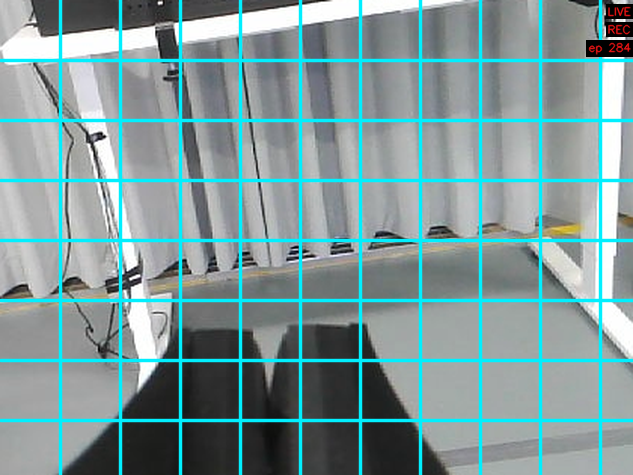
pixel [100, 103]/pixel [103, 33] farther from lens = pixel [100, 103]
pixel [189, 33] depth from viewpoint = 1.12 m
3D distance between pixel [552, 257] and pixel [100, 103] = 1.24 m
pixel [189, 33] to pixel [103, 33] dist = 0.14 m
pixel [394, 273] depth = 2.05 m
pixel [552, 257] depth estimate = 2.01 m
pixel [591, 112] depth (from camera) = 1.59 m
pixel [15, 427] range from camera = 1.61 m
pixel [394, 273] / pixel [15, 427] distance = 1.01 m
